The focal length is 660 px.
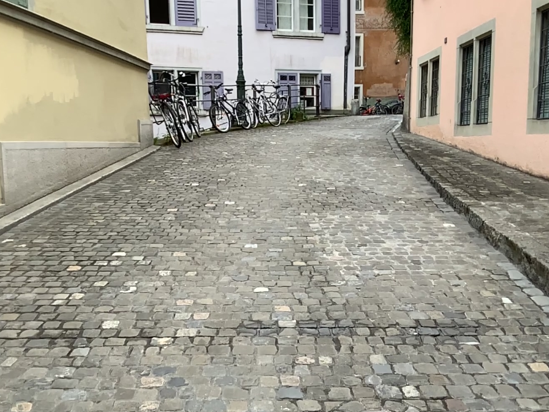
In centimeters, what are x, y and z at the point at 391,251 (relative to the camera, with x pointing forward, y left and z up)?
(470, -83, -32)

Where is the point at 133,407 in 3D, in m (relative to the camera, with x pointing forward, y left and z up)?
(2.57, 0.56, -0.79)

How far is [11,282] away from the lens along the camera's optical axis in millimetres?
3967

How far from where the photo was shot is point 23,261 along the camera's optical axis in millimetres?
4376

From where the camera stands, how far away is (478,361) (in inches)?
118

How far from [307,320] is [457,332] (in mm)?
753

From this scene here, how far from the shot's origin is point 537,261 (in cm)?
404

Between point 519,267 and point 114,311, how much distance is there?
2.54 m

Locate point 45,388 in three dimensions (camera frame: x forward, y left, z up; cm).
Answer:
(270, 95, -76)

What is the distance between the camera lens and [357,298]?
3771 mm

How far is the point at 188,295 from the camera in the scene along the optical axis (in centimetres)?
378

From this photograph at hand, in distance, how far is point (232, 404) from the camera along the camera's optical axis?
2.60 meters

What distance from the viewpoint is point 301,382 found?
9.13 ft

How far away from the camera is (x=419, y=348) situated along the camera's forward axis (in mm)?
3117
